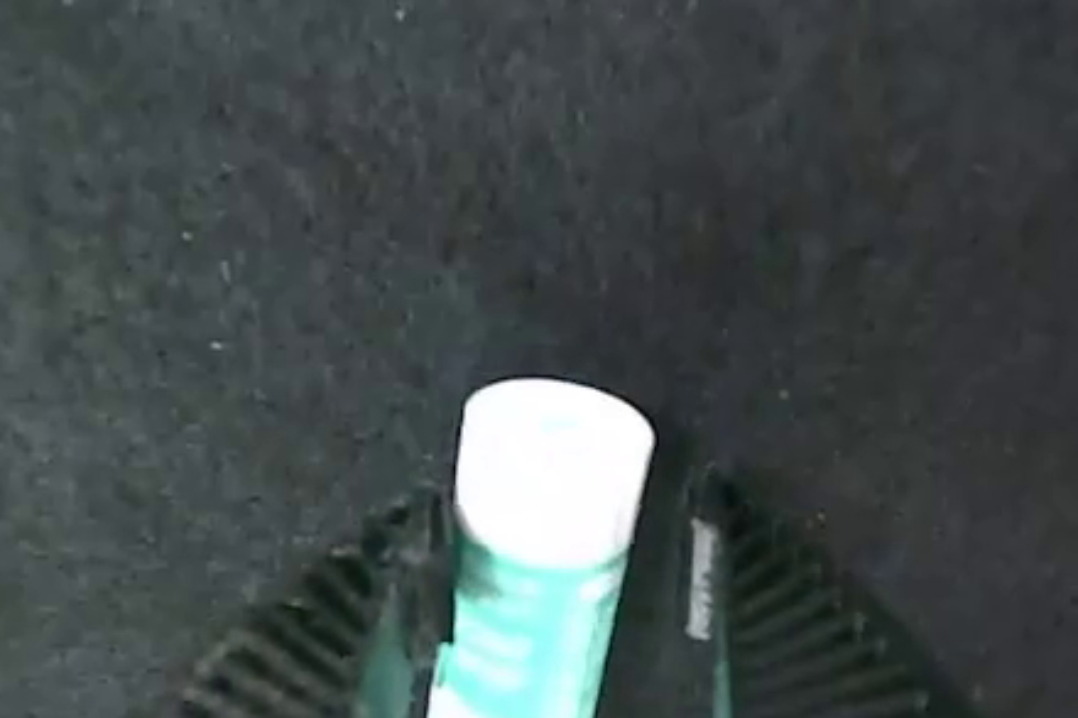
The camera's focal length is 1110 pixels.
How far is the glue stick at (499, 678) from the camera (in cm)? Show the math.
True size ≈ 1.9 cm
Edge pixels: (435, 670), (597, 692)
Apparent size = √((597 - 435)² + (692 - 670)²) = 163 px
Depth = focal length · true size / apparent size = 1110 · 1.9 / 163 = 12.9 cm
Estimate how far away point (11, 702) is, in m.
0.14
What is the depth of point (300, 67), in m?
0.11
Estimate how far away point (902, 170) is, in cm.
11.2
